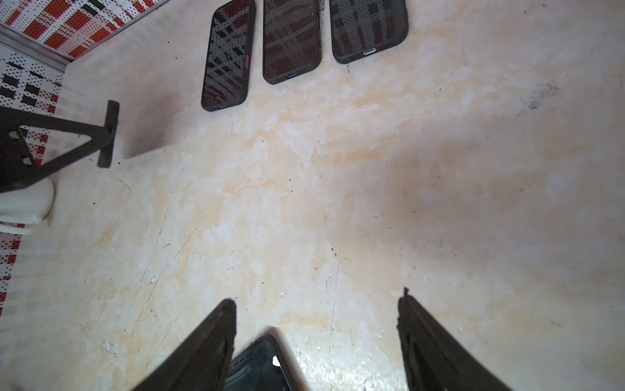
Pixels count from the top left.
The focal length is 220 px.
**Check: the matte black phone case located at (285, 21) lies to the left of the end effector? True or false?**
True

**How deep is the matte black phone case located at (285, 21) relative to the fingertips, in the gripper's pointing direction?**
The matte black phone case located at (285, 21): 0.258 meters.

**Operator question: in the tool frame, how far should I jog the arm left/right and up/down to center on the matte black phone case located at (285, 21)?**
To line the gripper up with the matte black phone case located at (285, 21) in its own frame, it should move 0.034 meters to the left and 0.140 meters up.

